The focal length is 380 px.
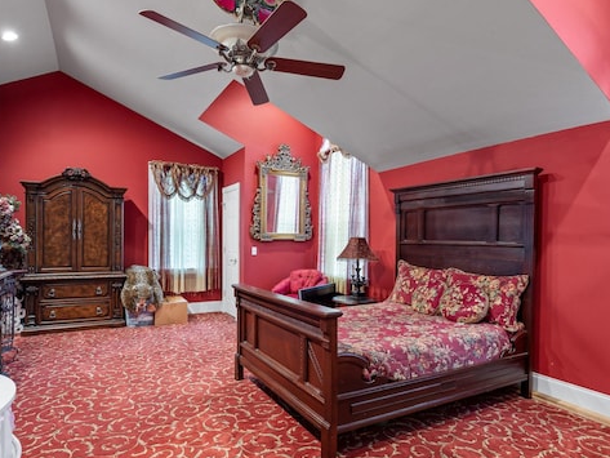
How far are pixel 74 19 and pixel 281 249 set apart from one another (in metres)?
3.82

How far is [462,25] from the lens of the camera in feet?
8.44

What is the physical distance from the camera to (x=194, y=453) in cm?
223

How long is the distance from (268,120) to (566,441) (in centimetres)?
505

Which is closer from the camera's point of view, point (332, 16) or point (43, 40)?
point (332, 16)

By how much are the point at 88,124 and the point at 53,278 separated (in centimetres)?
239

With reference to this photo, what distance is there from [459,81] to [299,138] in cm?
332

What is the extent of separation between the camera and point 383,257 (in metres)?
4.88

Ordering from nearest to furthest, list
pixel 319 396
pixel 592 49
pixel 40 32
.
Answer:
1. pixel 319 396
2. pixel 592 49
3. pixel 40 32

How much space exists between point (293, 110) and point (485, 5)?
7.29 ft

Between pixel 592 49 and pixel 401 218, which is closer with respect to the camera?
pixel 592 49

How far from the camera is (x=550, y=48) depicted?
8.44ft

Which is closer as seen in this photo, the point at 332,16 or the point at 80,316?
the point at 332,16

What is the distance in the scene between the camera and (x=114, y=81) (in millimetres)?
5222

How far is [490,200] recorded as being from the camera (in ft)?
11.6

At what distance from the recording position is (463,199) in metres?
3.77

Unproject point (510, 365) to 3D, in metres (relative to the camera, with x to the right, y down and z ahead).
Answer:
(1.66, 1.12, 3.10)

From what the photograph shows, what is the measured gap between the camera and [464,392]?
2.83 metres

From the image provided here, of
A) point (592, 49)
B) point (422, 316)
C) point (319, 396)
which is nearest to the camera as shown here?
point (319, 396)

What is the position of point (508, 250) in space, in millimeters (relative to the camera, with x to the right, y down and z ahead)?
(1794, 200, 3405)

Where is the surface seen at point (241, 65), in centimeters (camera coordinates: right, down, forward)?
(-41, -105, 244)

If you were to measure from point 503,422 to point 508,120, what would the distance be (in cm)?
240

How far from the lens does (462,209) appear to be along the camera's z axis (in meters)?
3.82
